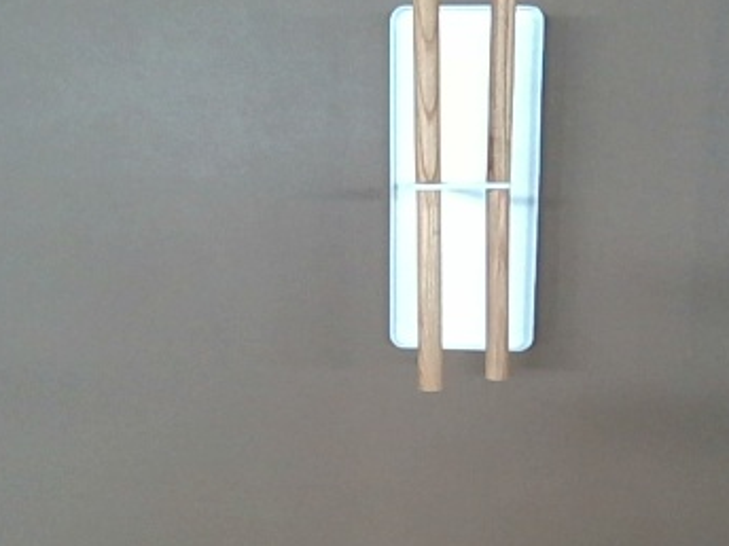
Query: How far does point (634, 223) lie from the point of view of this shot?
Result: 583 millimeters
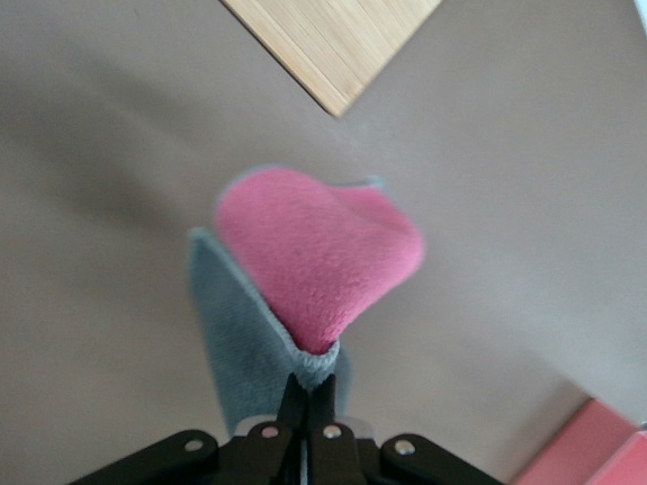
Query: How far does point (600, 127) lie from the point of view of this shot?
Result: 567 millimeters
